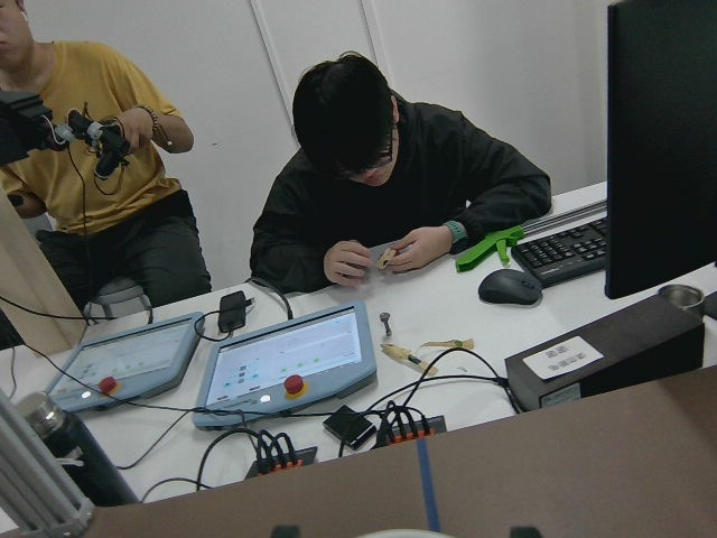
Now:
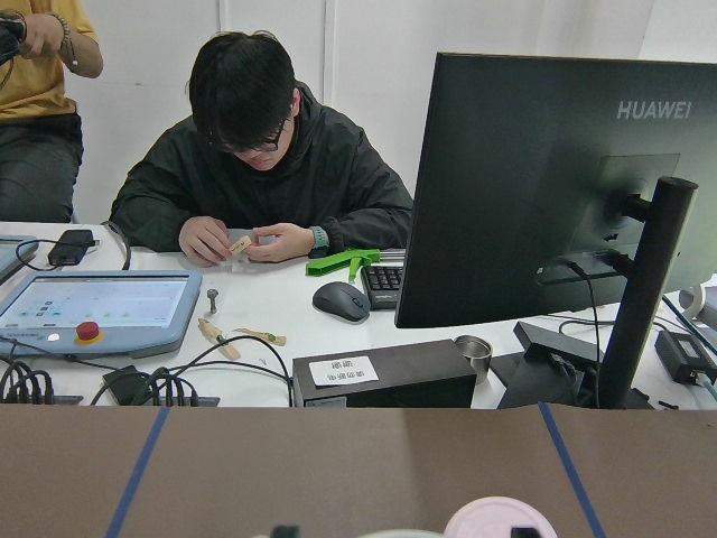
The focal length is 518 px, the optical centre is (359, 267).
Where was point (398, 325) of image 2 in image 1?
[609, 295]
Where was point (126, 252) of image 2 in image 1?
[282, 301]
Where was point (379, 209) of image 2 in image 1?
[505, 184]
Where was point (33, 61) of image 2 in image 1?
[134, 155]
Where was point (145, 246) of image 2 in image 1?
[295, 290]
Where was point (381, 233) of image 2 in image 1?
[516, 208]
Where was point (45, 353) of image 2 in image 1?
[263, 415]
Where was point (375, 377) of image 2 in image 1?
[599, 355]
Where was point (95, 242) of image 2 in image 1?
[251, 300]
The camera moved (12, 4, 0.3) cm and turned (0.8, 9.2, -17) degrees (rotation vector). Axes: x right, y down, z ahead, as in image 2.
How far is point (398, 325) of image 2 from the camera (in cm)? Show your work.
Same point in image 1: (609, 295)
Lens distortion: small
Corrected for the turn = (609, 295) rotated by (-0.8, -9.2, 17) degrees = (496, 356)
Parallax in x = 496 - 398 = 98 px
Pixels from centre = 496 - 359 = 137 px
Depth = (focal length * move right - pixels from centre * move ahead) / parallax = (518 * 12 - 137 * 0.3) / 98 = (6216 - 41.1) / 98 = 6174.9 / 98 = 63.0 cm
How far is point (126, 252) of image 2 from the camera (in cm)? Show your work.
Same point in image 1: (282, 301)
Lens distortion: small
Corrected for the turn = (282, 301) rotated by (-0.8, -9.2, 17) degrees = (187, 272)
Parallax in x = 187 - 126 = 61 px
Pixels from centre = 187 - 359 = -172 px
Depth = (focal length * move right - pixels from centre * move ahead) / parallax = (518 * 12 - (-172) * 0.3) / 61 = (6216 - (-51.6)) / 61 = 6267.6 / 61 = 102.7 cm
